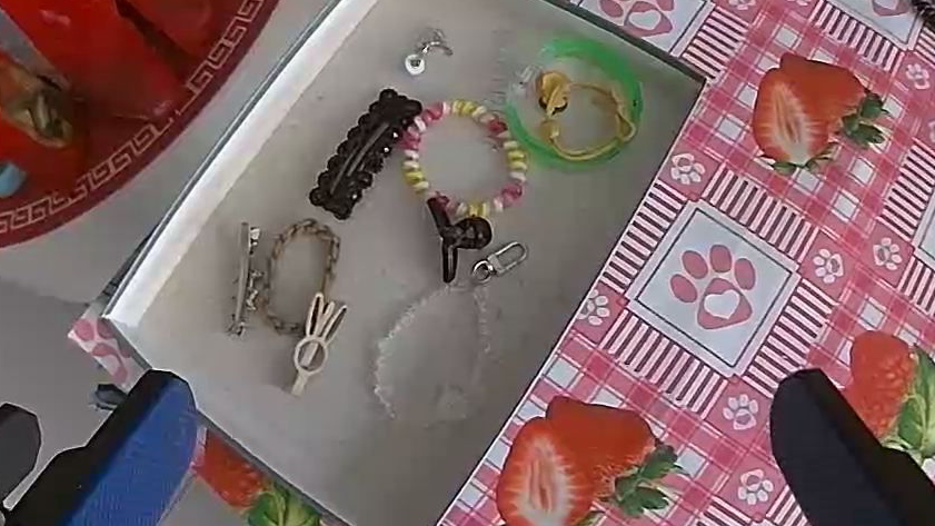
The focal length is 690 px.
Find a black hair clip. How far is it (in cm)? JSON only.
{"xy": [378, 129], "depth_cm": 37.8}
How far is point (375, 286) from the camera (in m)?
0.35
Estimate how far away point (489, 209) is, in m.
0.36
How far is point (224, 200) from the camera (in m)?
0.38
